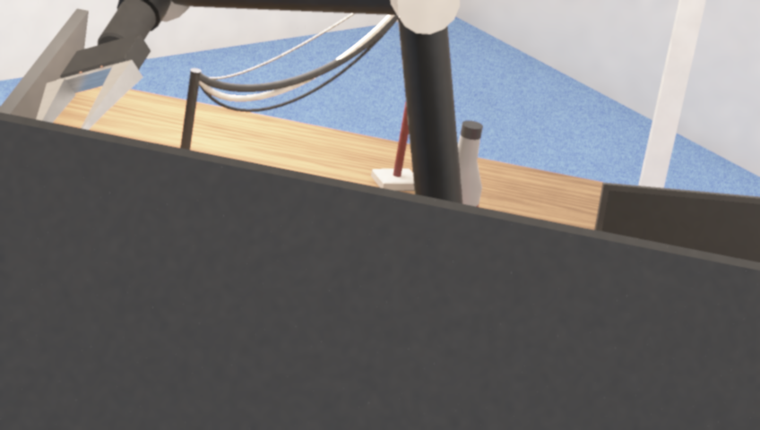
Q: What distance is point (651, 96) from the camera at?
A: 5.99 meters
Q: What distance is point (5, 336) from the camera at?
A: 2.66 meters
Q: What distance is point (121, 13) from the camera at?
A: 3.07 meters
